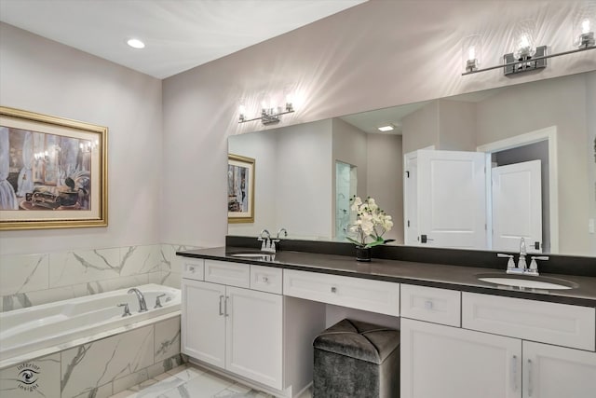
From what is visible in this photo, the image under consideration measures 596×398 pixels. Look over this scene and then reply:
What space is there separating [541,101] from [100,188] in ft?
11.3

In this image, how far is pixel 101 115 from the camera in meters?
3.17

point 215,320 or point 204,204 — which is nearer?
point 215,320

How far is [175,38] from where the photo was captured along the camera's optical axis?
283 cm

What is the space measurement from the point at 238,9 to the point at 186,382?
9.03ft

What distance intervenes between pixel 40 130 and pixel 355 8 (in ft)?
8.79

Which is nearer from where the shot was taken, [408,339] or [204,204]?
[408,339]

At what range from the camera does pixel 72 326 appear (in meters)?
2.69

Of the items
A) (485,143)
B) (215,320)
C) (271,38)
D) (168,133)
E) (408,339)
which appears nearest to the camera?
(408,339)

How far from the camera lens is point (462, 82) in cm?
200

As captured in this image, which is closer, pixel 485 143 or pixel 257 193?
pixel 485 143

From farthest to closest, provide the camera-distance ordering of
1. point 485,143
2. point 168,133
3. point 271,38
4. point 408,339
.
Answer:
1. point 168,133
2. point 271,38
3. point 485,143
4. point 408,339

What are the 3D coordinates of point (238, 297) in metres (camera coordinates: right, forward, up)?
(-0.41, 2.29, -0.68)

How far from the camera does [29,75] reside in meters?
2.69

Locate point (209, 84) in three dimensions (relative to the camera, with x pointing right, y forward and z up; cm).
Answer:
(-87, 331, 114)

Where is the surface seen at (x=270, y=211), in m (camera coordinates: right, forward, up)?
(-0.23, 2.85, -0.10)

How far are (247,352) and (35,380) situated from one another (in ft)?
4.02

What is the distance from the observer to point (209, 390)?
2.35m

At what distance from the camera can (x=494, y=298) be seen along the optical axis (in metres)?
1.40

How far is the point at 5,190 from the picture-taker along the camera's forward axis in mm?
2547

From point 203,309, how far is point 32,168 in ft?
5.92

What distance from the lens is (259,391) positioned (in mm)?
2326

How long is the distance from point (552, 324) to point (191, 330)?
7.54ft
